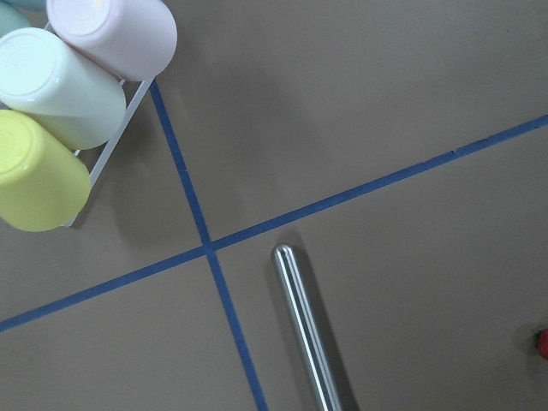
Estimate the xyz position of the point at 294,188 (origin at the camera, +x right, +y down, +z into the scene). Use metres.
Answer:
(0.020, -0.020, 0.408)

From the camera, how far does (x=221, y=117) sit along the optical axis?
419 mm

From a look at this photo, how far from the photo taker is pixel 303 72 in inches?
16.56

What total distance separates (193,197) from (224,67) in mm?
143

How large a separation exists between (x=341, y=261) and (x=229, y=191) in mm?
134

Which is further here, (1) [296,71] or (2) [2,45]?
(1) [296,71]

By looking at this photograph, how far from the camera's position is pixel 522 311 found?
0.386 metres

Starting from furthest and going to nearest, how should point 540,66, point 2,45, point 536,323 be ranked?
point 540,66 → point 536,323 → point 2,45

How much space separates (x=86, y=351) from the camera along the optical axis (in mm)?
400

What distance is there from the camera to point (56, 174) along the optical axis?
0.969 ft

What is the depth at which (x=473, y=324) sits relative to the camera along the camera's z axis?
38.7cm

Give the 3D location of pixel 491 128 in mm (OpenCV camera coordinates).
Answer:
(222, -81, 406)

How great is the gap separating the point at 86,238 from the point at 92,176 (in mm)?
64

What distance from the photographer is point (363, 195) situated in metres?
0.405

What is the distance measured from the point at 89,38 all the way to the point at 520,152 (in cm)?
40.1

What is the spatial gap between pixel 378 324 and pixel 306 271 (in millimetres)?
88

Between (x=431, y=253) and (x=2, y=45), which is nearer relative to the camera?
(x=2, y=45)

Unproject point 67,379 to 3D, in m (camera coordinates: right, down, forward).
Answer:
(-0.208, 0.172, 0.398)

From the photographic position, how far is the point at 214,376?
39.2 cm

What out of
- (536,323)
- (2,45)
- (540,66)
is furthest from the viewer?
(540,66)

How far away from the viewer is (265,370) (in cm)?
39.0

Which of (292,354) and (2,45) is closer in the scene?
(2,45)

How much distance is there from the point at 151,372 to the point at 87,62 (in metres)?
0.290
